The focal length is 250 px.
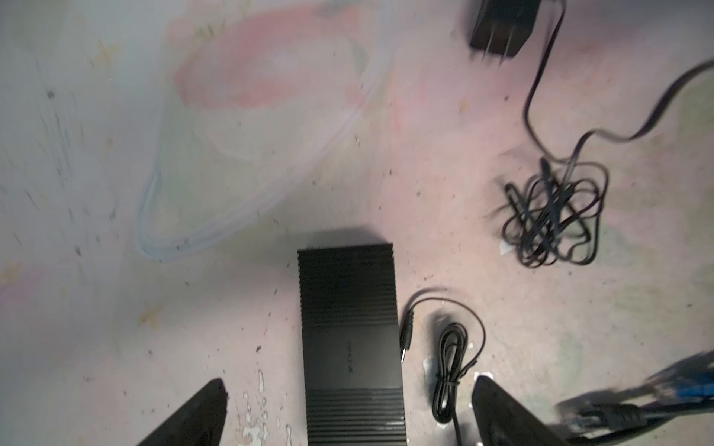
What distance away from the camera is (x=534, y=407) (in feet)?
0.596

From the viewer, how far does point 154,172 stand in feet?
0.706

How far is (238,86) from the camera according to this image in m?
0.212

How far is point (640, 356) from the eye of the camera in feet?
0.583

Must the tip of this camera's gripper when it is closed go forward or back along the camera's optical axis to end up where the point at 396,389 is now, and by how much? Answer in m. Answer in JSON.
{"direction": "forward", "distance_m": 0.070}

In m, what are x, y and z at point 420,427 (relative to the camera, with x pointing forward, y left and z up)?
(0.187, -0.055, -0.128)

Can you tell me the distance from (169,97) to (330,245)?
7.34 inches

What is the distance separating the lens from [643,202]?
18.2 cm

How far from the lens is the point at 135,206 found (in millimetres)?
215

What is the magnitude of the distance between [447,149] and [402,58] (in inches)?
3.08

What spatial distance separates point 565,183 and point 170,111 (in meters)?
0.318

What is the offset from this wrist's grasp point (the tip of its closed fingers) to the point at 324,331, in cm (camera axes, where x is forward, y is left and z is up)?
(7.6, 1.4, -0.4)

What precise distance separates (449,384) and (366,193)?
141 millimetres

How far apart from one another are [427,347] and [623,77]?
9.40 inches

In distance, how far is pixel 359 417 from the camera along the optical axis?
0.165m

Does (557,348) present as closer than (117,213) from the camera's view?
Yes

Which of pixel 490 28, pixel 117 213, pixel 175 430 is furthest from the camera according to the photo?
pixel 117 213

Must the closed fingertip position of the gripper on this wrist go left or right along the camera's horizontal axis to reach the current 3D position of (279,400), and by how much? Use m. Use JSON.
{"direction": "left", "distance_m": 0.052}

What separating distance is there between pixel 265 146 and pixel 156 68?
122mm

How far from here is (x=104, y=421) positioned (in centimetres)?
21.0

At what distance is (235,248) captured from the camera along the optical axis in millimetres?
206

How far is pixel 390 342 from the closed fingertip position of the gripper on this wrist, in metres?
0.078

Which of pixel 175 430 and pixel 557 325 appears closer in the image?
pixel 175 430

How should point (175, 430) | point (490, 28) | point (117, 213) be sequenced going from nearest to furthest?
point (175, 430), point (490, 28), point (117, 213)

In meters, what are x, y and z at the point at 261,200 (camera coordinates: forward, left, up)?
(0.206, 0.070, 0.033)

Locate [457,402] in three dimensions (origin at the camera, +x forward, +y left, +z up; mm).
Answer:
(186, -82, -110)

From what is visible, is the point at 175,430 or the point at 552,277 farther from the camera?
the point at 552,277
